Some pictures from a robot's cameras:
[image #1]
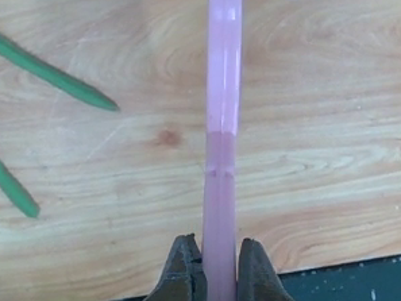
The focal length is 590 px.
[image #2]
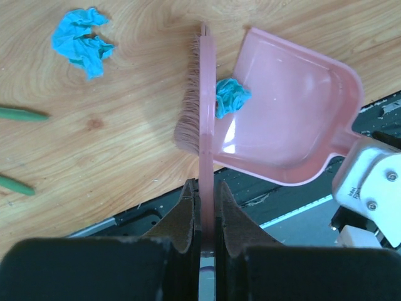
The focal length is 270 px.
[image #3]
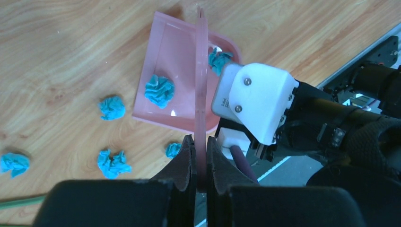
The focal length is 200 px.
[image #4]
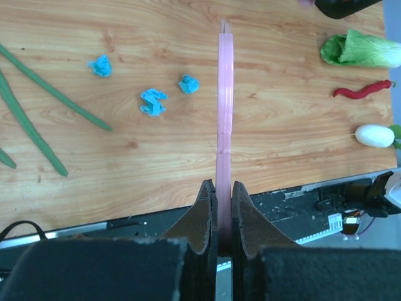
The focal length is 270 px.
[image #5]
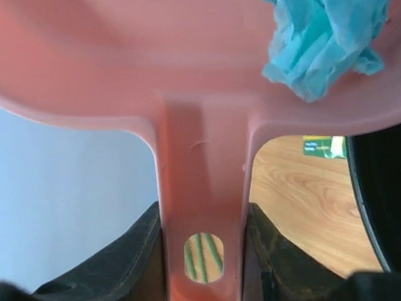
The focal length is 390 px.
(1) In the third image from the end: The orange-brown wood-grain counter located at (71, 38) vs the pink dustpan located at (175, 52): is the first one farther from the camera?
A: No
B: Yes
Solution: A
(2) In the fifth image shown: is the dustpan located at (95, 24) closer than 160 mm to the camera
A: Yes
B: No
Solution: A
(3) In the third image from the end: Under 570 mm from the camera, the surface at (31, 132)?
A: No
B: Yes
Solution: B
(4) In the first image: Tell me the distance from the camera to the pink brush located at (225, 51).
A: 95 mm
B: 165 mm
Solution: B
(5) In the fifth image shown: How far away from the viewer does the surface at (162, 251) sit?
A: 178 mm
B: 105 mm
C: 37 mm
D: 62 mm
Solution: B
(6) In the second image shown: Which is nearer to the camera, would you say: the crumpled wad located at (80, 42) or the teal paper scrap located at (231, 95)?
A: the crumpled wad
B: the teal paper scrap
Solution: A
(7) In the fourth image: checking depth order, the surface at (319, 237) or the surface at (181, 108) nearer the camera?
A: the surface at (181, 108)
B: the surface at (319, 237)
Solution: A
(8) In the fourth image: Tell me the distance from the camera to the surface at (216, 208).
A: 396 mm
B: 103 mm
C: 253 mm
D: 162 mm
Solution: B
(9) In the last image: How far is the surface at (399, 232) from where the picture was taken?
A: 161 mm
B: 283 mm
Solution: A
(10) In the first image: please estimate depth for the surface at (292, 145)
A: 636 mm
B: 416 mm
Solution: B
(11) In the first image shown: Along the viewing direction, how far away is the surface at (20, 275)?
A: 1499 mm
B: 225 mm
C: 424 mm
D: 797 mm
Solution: C
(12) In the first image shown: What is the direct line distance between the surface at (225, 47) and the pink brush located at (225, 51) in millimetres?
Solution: 1 mm
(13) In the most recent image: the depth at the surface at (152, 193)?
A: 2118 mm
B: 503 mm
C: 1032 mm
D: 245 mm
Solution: C
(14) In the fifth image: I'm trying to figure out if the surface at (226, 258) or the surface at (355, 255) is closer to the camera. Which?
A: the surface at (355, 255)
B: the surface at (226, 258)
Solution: B
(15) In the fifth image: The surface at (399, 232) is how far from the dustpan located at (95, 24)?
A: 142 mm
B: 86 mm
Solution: A
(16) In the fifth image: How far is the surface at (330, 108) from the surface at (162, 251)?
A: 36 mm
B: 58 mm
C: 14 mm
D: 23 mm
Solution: B
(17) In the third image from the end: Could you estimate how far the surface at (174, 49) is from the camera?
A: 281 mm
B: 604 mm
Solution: A
